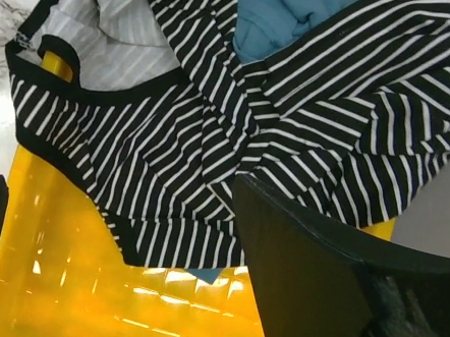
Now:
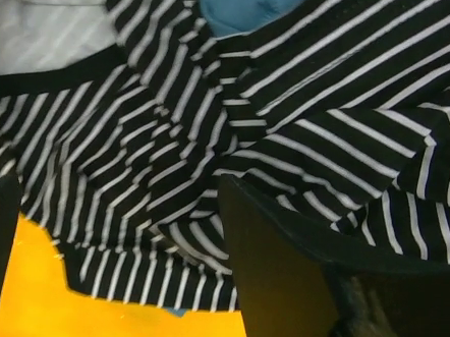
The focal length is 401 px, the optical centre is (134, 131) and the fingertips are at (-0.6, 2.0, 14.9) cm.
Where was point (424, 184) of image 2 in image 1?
[374, 143]
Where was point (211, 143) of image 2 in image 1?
[244, 127]
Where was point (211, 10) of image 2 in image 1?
[239, 47]
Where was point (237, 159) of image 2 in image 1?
[263, 135]
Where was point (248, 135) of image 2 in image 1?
[265, 124]
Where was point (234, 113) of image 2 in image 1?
[256, 110]
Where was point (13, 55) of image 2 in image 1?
[95, 77]
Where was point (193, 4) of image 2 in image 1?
[228, 43]
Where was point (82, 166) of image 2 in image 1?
[145, 155]
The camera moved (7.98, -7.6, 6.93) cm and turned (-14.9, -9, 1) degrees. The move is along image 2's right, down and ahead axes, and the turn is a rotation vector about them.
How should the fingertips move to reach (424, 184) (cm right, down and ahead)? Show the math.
Match in image 1: (374, 143)
Lens distortion: small
Without the rotation = (374, 143) rotated by (14.9, 9, -1) degrees = (478, 26)
Parallax in y = 26 − 184 = -158 px
Pixels from centre = 26 − 131 = -105 px
Depth = (focal length × move down − pixels from centre × move ahead) / parallax = (401 × (-7.6) − (-105) × 6.93) / (-158) = (-3047.6 − (-727.65)) / (-158) = -2319.95 / (-158) = 14.7 cm
Right of the camera ≈ 10.8 cm
Down from the camera ≈ 2.0 cm
From the fingertips = (right, down, depth) − fingertips = (10.8, 2.0, 14.7) − (-0.6, 2.0, 14.9) = (11.4, 0.0, -0.2) cm
Is that point where the fingertips would close? no
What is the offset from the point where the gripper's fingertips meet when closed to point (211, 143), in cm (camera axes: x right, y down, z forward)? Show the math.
Match in image 1: (244, 127)
Lens distortion: small
Without the rotation = (244, 127) rotated by (14.9, 9, -1) degrees = (321, 14)
Parallax in y = 14 − 143 = -129 px
Pixels from centre = 14 − 131 = -117 px
Depth = (focal length × move down − pixels from centre × move ahead) / parallax = (401 × (-7.6) − (-117) × 6.93) / (-129) = (-3047.6 − (-810.81)) / (-129) = -2236.79 / (-129) = 17.3 cm
Right of the camera = (x − centre x) × depth / focal length = (211 − 134) × 17.3 / 401 = 3.3 cm
Down from the camera = (y − centre y) × depth / focal length = (143 − 131) × 17.3 / 401 = 0.5 cm
From the fingertips = (right, down, depth) − fingertips = (3.3, 0.5, 17.3) − (-0.6, 2.0, 14.9) = (3.9, -1.5, 2.4) cm
Is that point where the fingertips would close? no
